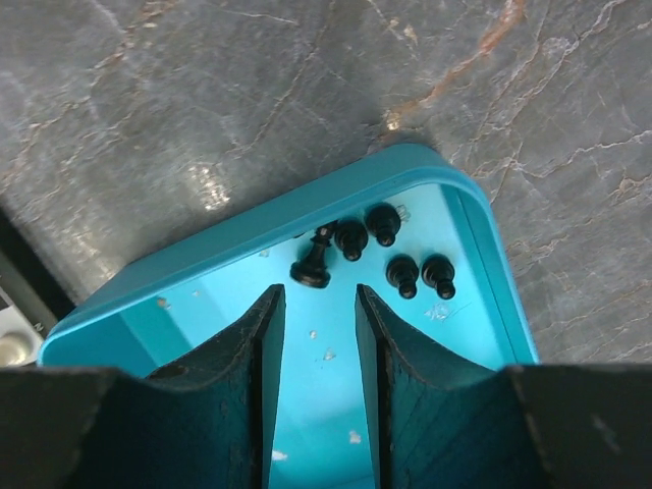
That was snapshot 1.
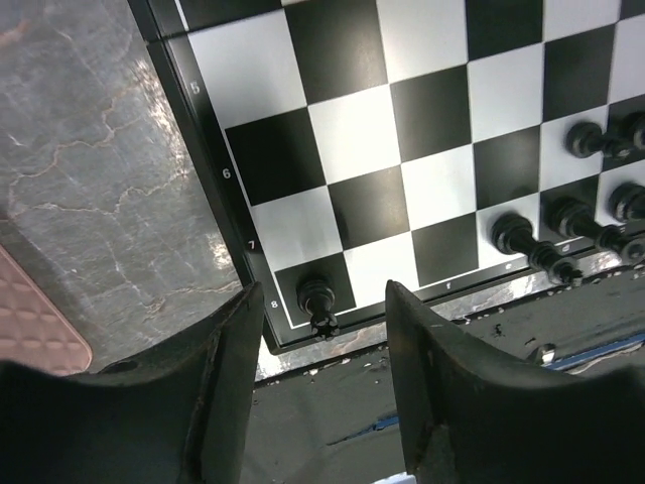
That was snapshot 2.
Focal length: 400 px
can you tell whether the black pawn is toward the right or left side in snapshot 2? Right.
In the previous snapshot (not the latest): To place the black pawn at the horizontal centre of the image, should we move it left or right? Left.
